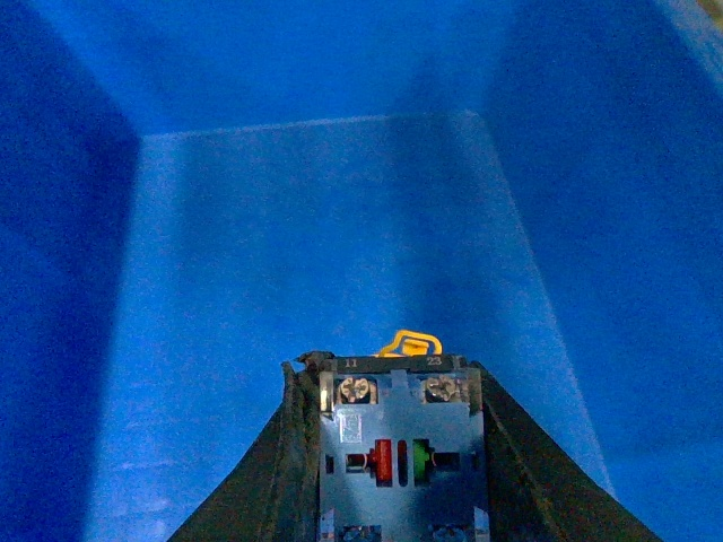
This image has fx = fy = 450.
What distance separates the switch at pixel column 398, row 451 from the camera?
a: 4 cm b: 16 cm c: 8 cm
c
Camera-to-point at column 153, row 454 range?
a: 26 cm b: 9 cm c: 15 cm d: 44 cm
a
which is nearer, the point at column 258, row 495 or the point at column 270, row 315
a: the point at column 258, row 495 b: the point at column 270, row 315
a
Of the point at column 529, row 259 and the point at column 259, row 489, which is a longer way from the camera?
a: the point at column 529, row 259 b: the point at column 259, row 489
a
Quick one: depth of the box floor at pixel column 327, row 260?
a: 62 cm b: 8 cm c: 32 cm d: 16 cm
c
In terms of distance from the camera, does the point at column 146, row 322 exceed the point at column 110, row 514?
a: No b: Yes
b
